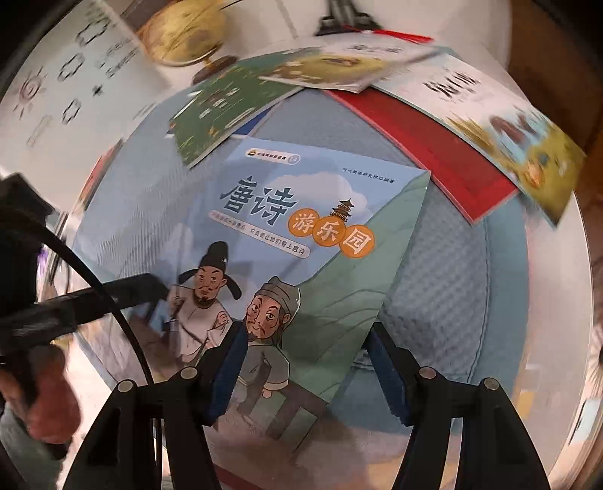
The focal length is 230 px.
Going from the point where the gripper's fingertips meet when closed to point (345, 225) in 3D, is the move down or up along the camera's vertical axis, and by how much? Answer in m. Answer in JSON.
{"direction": "up", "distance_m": 0.062}

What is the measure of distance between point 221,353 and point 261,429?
0.079 meters

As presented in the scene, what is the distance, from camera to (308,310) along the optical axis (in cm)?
13.7

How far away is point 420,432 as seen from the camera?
4.6 centimetres

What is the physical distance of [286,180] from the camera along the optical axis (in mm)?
175

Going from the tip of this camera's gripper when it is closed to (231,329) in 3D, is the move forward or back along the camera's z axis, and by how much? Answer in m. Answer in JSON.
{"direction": "back", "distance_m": 0.027}

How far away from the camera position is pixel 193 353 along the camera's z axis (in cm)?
15.1

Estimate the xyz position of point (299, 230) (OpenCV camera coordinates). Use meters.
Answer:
(-0.003, -0.023, 0.156)

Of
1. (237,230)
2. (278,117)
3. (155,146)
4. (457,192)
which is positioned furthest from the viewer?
(155,146)

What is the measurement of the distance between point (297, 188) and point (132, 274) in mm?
208

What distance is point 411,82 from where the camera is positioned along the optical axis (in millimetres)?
170

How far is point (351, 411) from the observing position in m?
0.110

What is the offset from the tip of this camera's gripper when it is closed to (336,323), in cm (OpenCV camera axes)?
(1.8, -0.3, 0.0)

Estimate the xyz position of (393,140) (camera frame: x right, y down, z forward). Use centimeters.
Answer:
(7.3, -10.1, 15.8)

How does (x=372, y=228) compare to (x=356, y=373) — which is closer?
(x=356, y=373)

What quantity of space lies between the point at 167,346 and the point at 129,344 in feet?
0.230

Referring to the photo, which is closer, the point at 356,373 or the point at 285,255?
the point at 356,373

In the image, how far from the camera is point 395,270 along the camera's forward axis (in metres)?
0.129

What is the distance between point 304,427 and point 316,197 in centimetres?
15.2

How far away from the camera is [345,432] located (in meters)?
0.106

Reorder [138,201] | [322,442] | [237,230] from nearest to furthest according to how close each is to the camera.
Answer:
[322,442], [237,230], [138,201]

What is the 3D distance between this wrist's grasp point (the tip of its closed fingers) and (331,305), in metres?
0.020

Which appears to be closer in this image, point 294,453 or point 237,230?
point 294,453

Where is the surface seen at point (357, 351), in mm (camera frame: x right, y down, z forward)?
(30, 48, 121)

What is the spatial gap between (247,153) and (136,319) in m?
0.199

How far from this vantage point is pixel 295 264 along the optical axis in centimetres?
14.9

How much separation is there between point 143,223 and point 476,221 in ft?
1.100
